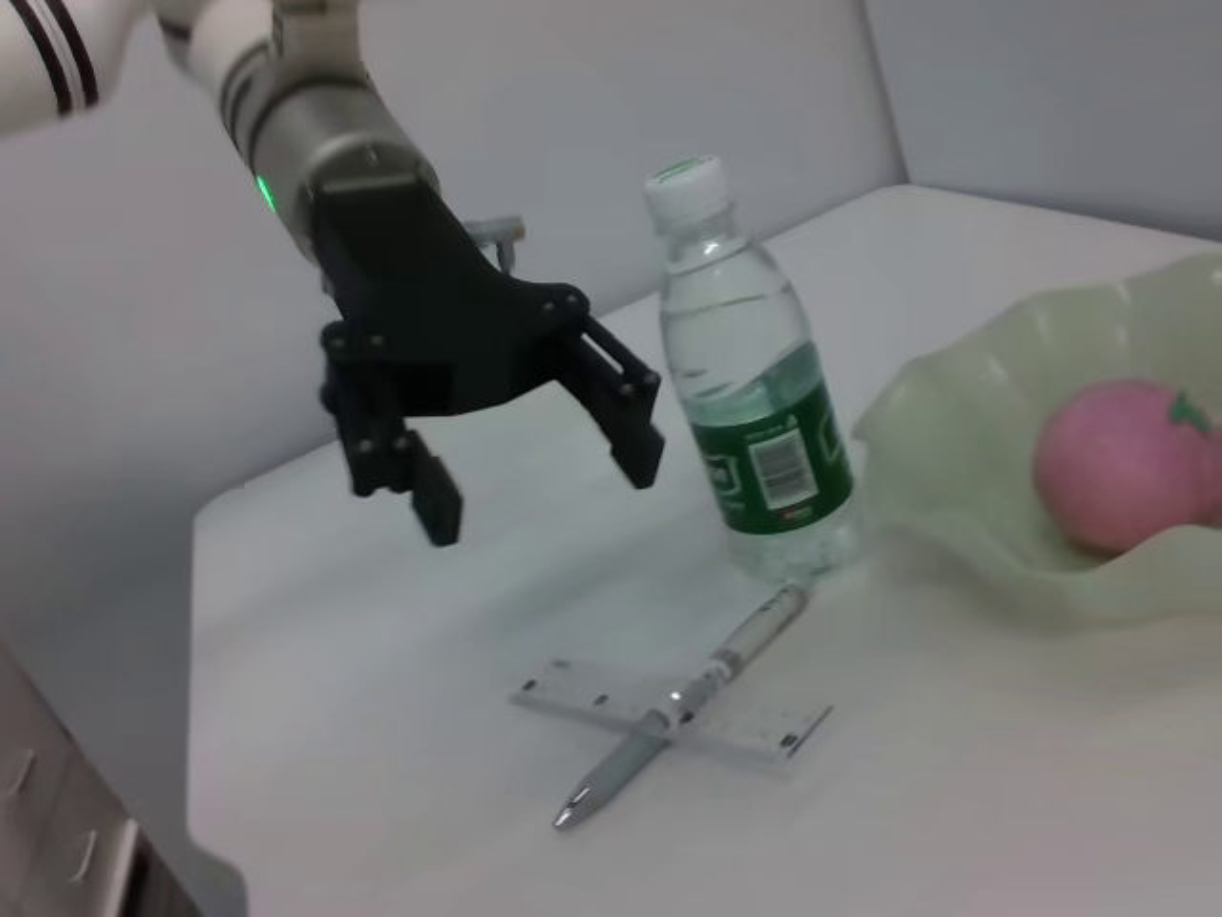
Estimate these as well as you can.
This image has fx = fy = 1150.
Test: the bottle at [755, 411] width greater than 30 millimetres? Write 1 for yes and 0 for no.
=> 1
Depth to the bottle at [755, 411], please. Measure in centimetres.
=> Looking through the camera, the bottle at [755, 411] is about 45.0 centimetres away.
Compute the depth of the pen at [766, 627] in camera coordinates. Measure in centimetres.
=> From the lens, the pen at [766, 627] is about 45.8 centimetres away.
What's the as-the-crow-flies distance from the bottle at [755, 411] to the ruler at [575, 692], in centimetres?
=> The distance separating the bottle at [755, 411] and the ruler at [575, 692] is roughly 13.5 centimetres.
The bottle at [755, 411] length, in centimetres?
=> The actual length of the bottle at [755, 411] is close to 18.1 centimetres.
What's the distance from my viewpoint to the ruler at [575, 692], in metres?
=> From the viewpoint of this photo, the ruler at [575, 692] is 0.471 metres away.
